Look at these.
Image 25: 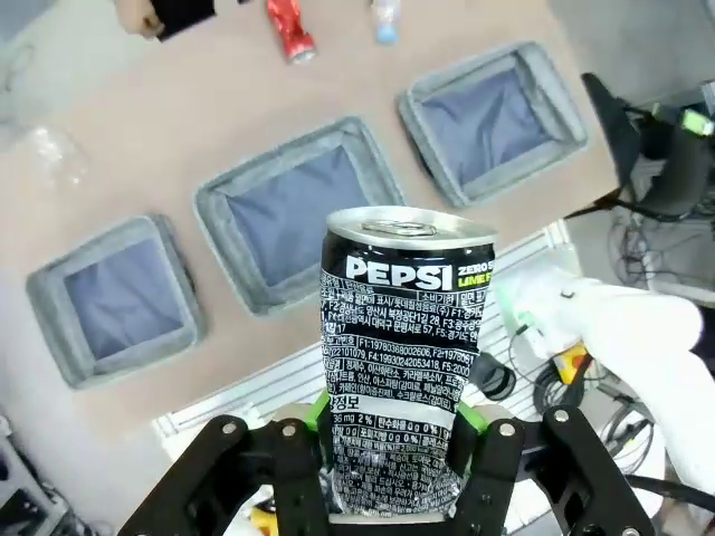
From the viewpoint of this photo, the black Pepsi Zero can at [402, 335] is 10.3 cm away.
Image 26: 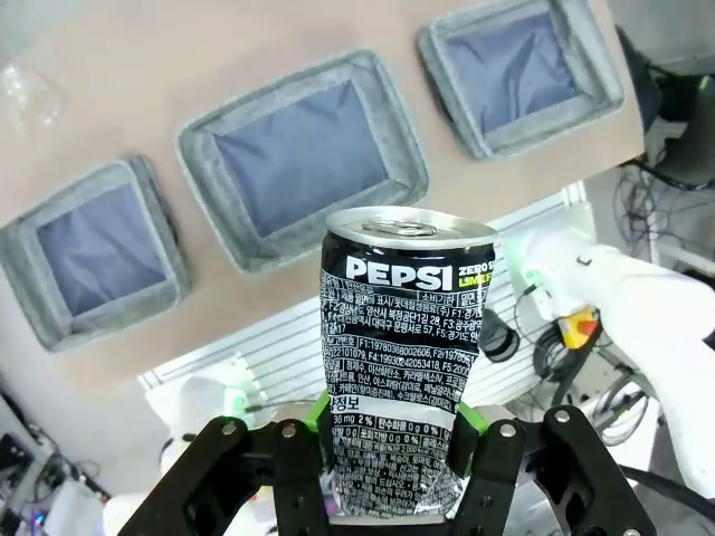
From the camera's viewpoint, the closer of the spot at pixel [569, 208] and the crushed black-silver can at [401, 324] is the crushed black-silver can at [401, 324].
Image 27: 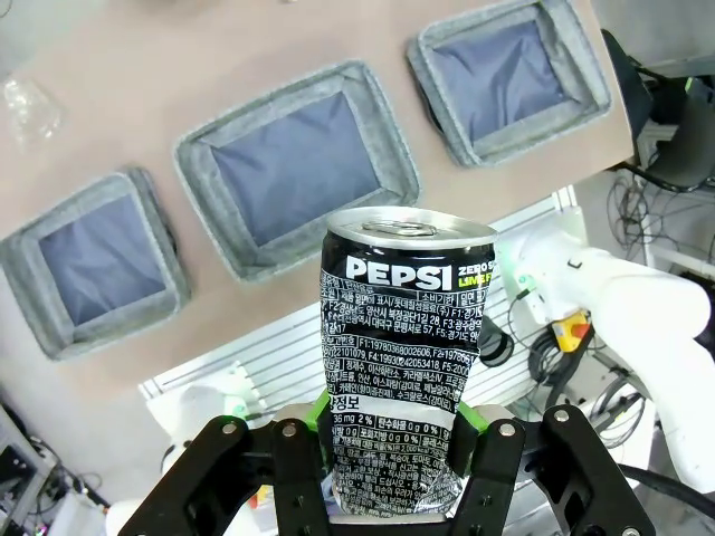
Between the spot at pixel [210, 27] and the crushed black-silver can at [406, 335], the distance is 58.8 cm.
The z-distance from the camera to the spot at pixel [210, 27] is 49.0 cm.
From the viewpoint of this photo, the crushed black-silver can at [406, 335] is 10.3 cm away.
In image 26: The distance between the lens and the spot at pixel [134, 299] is 56.8 cm.
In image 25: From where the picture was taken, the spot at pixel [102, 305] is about 61.1 cm away.
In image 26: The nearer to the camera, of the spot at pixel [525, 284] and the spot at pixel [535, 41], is the spot at pixel [535, 41].
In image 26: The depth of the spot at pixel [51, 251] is 52.0 cm.
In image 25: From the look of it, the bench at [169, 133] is 59.8 cm from the camera.
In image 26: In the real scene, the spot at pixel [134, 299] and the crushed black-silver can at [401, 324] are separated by 59.3 cm, point to point.
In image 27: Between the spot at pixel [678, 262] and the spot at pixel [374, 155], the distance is 198.3 cm.
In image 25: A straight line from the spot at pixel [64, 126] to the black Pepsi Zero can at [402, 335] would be 77.1 cm long.
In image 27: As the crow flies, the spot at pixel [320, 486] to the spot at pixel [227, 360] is 76.3 cm.
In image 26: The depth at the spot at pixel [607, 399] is 87.7 cm.
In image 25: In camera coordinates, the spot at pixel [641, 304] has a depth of 52.5 cm.
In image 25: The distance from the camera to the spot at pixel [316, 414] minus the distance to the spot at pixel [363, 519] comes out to 3.4 cm.
